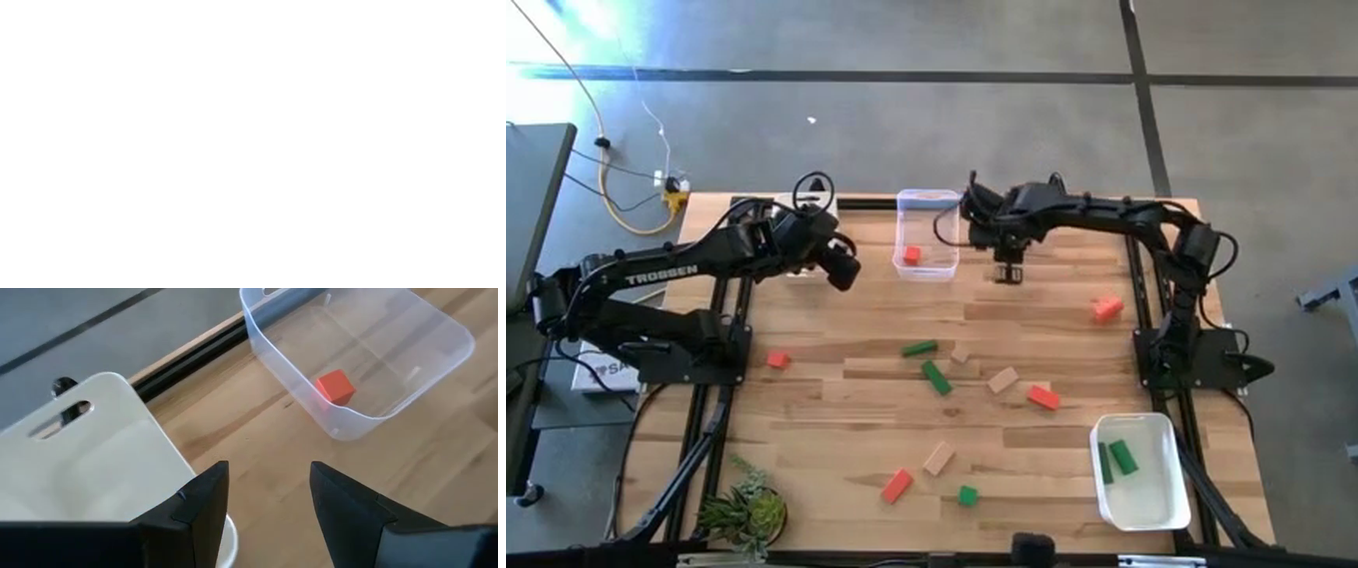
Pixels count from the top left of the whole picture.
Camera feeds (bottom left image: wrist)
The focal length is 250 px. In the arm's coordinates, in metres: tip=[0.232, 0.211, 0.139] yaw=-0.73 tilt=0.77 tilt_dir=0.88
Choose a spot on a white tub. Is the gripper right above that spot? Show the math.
White tub: at (85, 467)
Spot straight below the gripper: (268, 513)
Gap right in the picture ≈ -0.196 m
Gap up in the picture ≈ 0.048 m
Picture right, in the arm's axes = (cos(yaw), sin(yaw)) = (cos(-0.73), sin(-0.73)) = (0.745, -0.667)
Picture up, in the arm's axes = (-sin(yaw), cos(yaw)) = (0.667, 0.745)
Move = gap right · picture right + gap up · picture up = -0.196 · (0.745, -0.667) + 0.048 · (0.667, 0.745) = (-0.114, 0.166) m
New position = tip + move = (0.232, 0.211) + (-0.114, 0.166) = (0.118, 0.377) m
Length of the move = √((-0.114)² + 0.166²) = 0.201 m
Lined up (within 0.02 m)? 0.201 ≥ 0.02, so no
